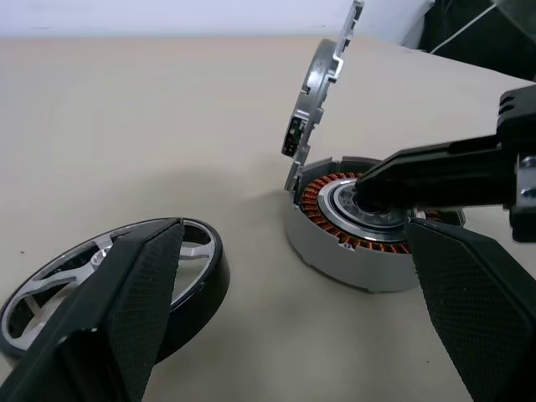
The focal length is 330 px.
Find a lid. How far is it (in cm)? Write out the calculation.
Pixel: (327, 63)
Opposite edges: (302, 86), (326, 96)
Size in the image = sqrt((326 - 302)^2 + (96 - 86)^2) = 26 px
Physical size: about 1.1 cm
Distance from the camera = focal length * physical size / size in the image = 330 * 1.1 / 26 = 14.0 cm
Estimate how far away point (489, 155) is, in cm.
13.3
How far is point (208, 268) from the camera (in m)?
0.115
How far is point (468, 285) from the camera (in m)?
0.071
